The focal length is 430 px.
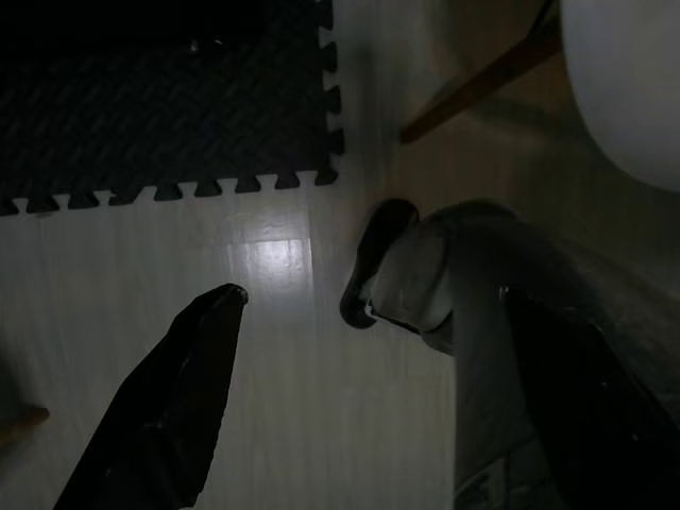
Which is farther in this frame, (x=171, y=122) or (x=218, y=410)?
(x=171, y=122)

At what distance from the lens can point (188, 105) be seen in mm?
576

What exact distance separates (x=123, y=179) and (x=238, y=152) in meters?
0.16

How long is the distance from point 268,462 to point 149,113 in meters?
0.55

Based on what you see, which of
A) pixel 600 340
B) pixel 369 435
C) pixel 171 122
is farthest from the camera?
pixel 369 435

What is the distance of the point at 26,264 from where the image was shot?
0.61 meters

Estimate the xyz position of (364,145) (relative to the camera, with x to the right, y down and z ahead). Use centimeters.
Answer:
(2.3, -15.4, 60.3)

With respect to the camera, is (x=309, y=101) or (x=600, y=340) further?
(x=309, y=101)

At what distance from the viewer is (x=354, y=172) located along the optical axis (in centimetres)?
60.9

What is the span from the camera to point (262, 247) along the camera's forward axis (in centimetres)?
62.4

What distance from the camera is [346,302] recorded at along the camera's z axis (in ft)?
2.12

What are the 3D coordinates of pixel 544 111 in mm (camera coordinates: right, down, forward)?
(272, -202, 601)

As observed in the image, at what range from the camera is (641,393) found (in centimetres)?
7.1

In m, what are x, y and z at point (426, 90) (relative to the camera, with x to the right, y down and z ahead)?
(0.106, -0.226, 0.591)

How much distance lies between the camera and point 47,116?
1.870 feet

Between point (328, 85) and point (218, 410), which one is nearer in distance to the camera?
point (218, 410)

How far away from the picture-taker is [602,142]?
8.86 inches

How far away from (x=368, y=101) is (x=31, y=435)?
2.355 feet

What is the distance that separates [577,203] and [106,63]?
67.1cm

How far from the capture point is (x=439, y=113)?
1.588 ft

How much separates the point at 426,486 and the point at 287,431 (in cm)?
25.7

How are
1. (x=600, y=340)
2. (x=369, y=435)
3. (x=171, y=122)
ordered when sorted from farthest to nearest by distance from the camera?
1. (x=369, y=435)
2. (x=171, y=122)
3. (x=600, y=340)

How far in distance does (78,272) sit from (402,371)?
50.0 centimetres
